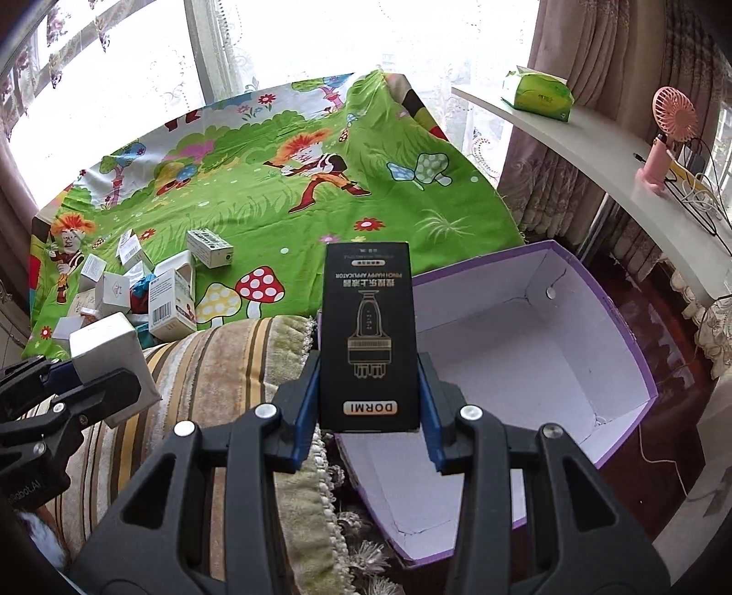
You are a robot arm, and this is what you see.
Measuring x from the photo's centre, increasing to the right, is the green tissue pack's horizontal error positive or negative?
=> positive
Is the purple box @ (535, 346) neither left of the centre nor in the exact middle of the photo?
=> yes
